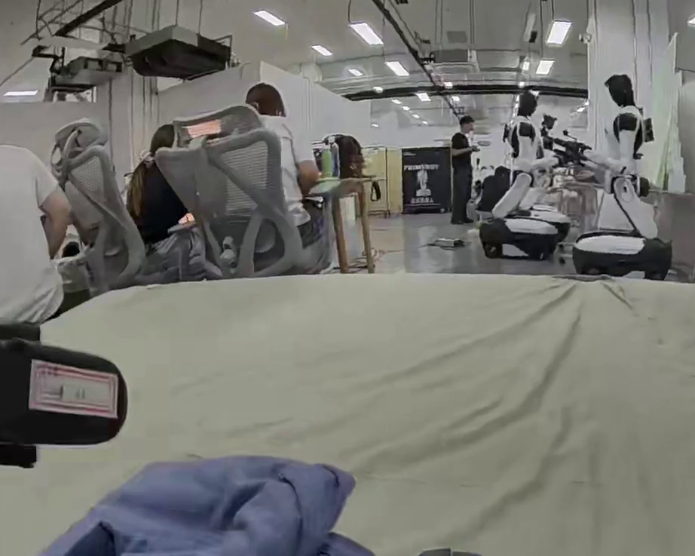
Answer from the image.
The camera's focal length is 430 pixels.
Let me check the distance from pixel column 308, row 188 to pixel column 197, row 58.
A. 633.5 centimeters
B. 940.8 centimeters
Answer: A. 633.5 centimeters
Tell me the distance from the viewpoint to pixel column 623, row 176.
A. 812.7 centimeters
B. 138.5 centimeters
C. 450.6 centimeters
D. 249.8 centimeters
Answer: D. 249.8 centimeters
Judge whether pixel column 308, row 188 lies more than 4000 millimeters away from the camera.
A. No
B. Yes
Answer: A. No
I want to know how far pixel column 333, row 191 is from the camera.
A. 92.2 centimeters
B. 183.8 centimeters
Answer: B. 183.8 centimeters
